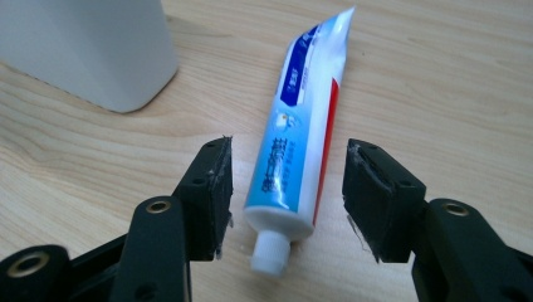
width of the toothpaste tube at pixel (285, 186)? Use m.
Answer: 0.037 metres.
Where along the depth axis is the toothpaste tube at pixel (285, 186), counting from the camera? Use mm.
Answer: 132 millimetres.
